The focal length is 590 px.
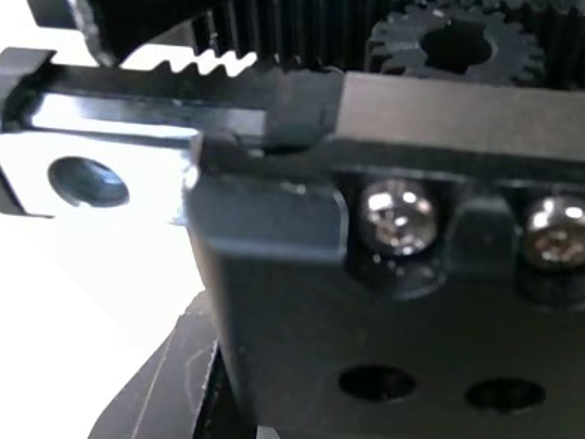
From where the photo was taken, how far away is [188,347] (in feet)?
0.235

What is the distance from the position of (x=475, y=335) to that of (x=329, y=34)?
0.123ft

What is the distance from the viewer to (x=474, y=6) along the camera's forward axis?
6.2cm

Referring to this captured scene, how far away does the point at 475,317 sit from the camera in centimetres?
4.8

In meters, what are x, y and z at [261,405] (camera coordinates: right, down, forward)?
(-0.003, 0.019, 0.060)

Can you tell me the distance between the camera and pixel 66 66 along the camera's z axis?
0.211 ft

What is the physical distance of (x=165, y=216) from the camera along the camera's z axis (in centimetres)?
6.4

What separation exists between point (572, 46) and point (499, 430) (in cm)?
4.2

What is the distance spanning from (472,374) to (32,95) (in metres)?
0.050

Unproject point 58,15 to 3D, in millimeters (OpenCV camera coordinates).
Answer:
(-24, -21, 64)

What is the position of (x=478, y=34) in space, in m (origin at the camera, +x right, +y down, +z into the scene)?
(0.019, -0.019, 0.060)

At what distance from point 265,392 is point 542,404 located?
0.027 meters

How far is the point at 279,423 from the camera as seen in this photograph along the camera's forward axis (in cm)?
6.2

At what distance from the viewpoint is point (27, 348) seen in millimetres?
109

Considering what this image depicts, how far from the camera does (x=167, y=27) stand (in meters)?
0.065

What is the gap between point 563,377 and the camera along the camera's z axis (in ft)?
0.163
